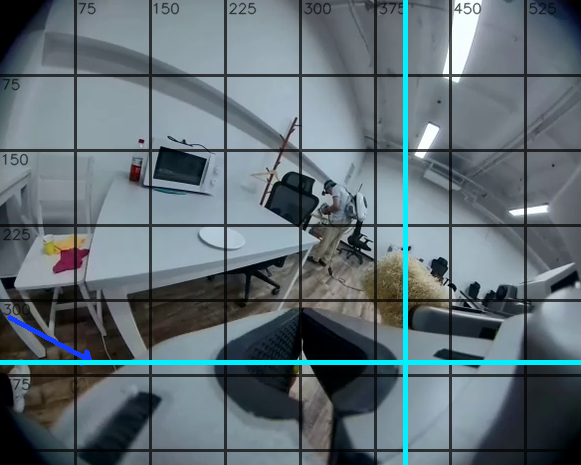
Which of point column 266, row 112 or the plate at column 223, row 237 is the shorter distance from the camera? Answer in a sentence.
In the depth comparison of point column 266, row 112 and the plate at column 223, row 237, the closer one is the plate at column 223, row 237.
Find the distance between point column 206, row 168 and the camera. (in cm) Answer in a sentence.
The camera is separated from point column 206, row 168 by 78.0 centimeters.
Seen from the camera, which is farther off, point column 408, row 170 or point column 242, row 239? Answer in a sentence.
Comparing point column 408, row 170 with point column 242, row 239, the object at greater depth is point column 408, row 170.
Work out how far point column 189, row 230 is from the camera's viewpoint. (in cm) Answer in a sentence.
Point column 189, row 230 sits 44.1 centimeters from the camera.
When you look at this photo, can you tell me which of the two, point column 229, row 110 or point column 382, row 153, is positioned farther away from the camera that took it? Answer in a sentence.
Measured from the camera, the farther of point column 229, row 110 and point column 382, row 153 is point column 382, row 153.
